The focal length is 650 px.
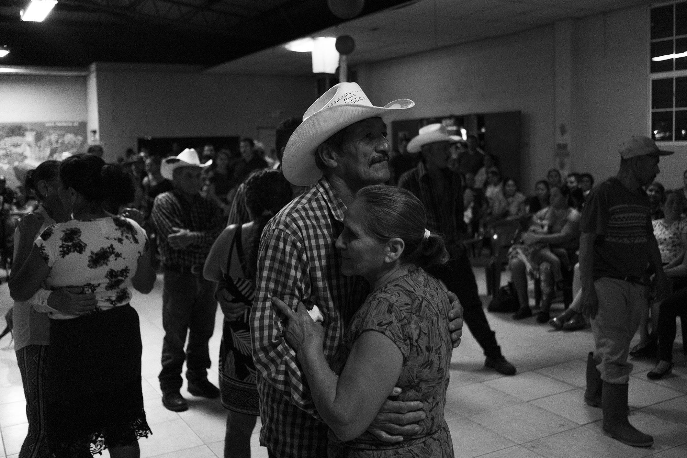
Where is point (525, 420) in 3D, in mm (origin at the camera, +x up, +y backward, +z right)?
(-1098, -3764, 1048)

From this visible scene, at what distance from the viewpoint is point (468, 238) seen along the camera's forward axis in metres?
8.84

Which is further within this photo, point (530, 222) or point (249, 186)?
point (530, 222)

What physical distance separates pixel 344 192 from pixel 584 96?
30.6 ft

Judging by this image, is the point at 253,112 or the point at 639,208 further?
the point at 253,112

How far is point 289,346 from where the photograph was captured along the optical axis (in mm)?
1531

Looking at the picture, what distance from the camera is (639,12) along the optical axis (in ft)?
29.7

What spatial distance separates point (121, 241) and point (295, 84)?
15.4m

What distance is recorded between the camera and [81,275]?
2324 mm

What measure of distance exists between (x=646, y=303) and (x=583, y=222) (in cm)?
57

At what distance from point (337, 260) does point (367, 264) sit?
0.15m

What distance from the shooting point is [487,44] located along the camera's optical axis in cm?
1173

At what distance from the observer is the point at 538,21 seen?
33.3 ft

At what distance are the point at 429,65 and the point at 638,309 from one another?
10.4 m

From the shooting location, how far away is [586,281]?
11.5ft

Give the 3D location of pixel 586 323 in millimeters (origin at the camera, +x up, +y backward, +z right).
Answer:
(-837, -5797, 2152)

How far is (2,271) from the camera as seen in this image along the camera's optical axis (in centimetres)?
944

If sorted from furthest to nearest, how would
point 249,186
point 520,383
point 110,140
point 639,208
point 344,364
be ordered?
point 110,140 > point 520,383 > point 639,208 > point 249,186 > point 344,364

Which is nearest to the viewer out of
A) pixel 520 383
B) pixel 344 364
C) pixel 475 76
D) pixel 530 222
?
pixel 344 364

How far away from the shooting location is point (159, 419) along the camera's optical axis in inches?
153

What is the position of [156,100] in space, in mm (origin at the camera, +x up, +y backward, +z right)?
(3147, -16031, -4581)

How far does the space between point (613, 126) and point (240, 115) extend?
9.98m
